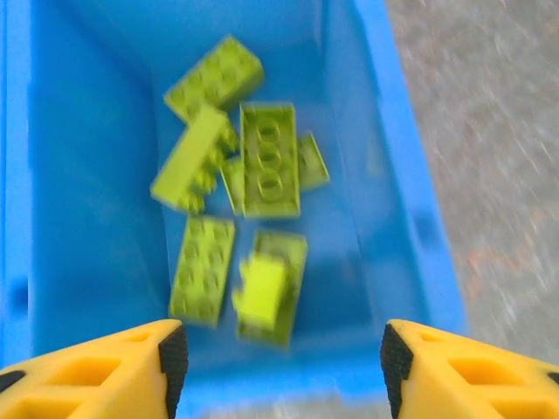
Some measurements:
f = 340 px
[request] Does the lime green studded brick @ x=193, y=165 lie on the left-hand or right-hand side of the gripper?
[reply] left
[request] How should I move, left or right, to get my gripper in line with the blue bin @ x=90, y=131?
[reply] left
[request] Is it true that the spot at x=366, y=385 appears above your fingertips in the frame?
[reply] no
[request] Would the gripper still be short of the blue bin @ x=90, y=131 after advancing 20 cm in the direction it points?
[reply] no
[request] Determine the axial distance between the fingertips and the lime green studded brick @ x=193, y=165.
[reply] 12.5 cm
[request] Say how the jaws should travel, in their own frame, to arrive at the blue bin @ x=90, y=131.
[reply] 9.6 cm left, 3.3 cm up, 9.8 cm forward
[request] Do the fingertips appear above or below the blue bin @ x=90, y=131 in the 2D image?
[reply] below
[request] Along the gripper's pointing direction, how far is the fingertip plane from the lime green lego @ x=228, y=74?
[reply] 17.3 cm
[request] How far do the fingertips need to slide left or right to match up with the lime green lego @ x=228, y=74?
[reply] 3.7 cm left
